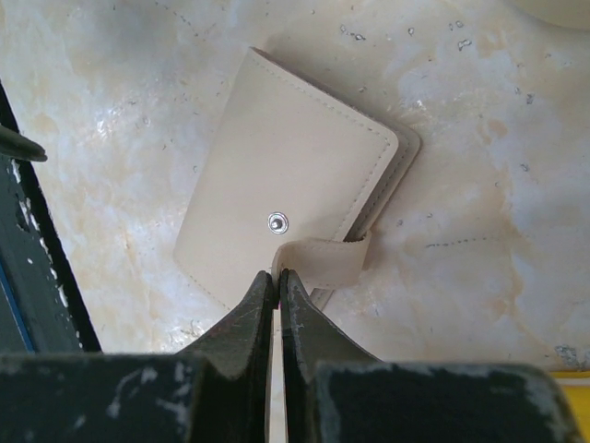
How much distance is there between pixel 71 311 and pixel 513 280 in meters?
0.27

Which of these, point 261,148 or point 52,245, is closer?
point 261,148

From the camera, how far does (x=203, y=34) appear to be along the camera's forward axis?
0.600ft

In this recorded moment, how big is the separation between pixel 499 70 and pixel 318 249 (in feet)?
0.28

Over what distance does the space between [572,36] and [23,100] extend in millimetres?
294

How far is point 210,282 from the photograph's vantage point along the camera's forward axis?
0.610 feet

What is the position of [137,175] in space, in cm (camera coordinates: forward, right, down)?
(22.0, -8.7, -2.5)

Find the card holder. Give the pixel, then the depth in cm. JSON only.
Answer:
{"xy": [295, 157], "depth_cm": 15.1}

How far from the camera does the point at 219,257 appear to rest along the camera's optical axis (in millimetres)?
180

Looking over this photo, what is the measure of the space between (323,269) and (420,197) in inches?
1.84

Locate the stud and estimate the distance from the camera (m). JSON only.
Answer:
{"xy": [277, 222], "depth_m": 0.161}

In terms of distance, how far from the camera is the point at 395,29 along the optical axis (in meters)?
0.14

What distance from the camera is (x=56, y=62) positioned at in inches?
9.16

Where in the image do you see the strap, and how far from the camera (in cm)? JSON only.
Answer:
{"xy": [324, 258], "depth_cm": 15.2}

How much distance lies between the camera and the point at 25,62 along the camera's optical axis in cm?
24.6

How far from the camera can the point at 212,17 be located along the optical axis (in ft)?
0.59

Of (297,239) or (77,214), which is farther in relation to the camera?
(77,214)

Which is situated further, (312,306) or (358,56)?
(358,56)

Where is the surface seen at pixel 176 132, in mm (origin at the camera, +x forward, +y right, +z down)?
(201, -60, -45)

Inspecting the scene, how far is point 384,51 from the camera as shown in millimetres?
148
